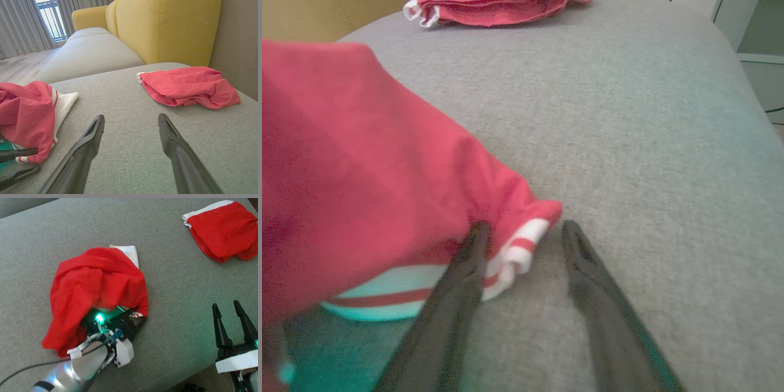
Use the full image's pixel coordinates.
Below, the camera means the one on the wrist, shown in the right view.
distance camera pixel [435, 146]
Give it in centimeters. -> 9.5 centimeters or so.
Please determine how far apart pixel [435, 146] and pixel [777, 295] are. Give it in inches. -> Roughly 5.3 inches.
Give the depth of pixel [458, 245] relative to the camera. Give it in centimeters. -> 9.0 centimeters, roughly.
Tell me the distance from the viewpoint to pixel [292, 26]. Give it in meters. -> I'd say 0.474 meters.
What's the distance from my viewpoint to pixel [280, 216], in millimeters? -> Close to 66 millimeters.
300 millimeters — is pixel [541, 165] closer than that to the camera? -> yes
